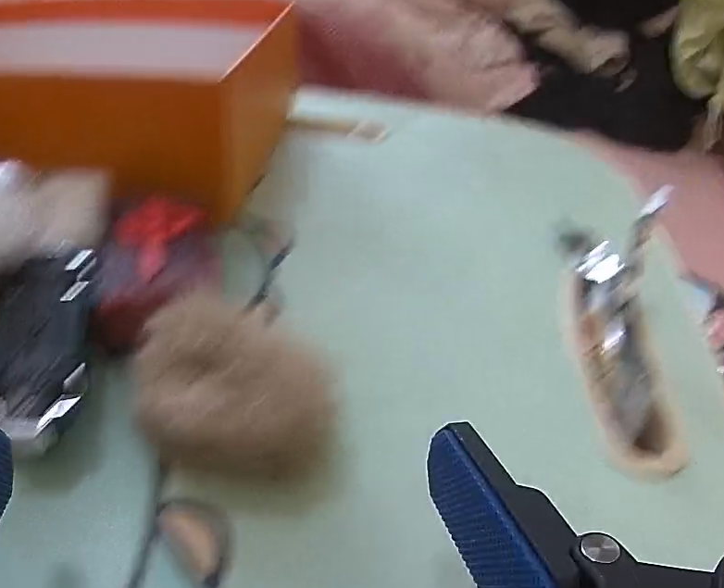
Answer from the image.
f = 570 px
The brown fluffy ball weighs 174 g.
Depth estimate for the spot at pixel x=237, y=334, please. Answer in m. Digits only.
0.142
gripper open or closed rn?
Open
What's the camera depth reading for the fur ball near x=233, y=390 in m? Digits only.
0.134
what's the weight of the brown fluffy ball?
The brown fluffy ball weighs 174 g.
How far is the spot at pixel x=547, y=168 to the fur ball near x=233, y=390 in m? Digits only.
0.242
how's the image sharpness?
Blurry, looks like motion blur
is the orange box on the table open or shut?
The orange box looks open at the top.
